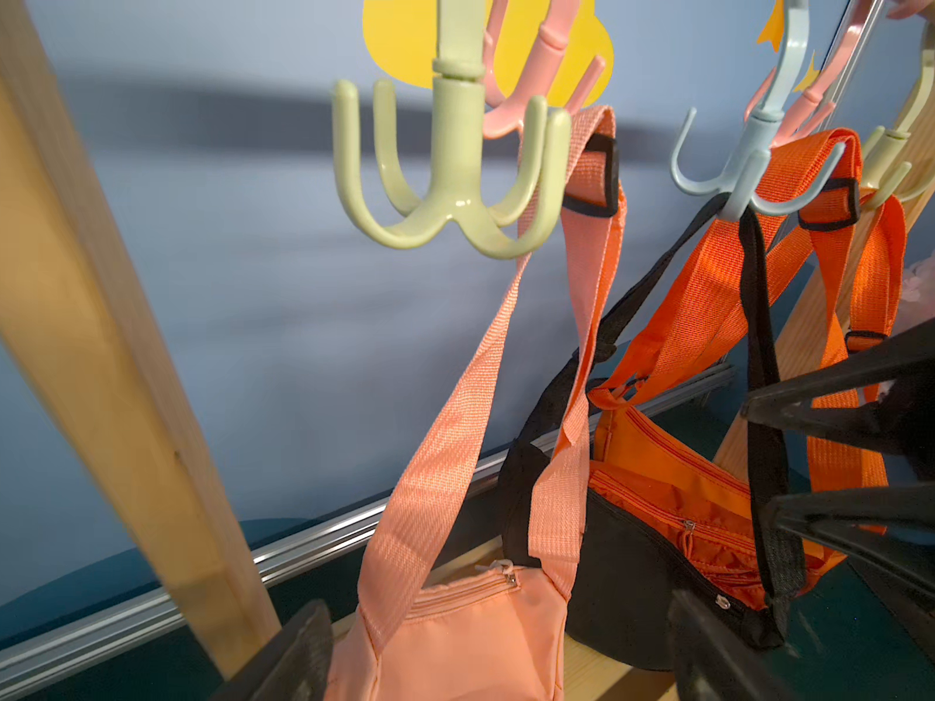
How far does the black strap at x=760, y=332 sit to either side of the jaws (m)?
Right: 0.155 m.
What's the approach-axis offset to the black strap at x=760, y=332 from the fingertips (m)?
0.155 m.
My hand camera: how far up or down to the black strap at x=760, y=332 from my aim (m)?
Up: 0.004 m.
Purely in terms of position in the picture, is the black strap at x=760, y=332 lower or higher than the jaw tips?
Higher.
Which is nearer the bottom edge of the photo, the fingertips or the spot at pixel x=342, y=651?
The spot at pixel x=342, y=651.
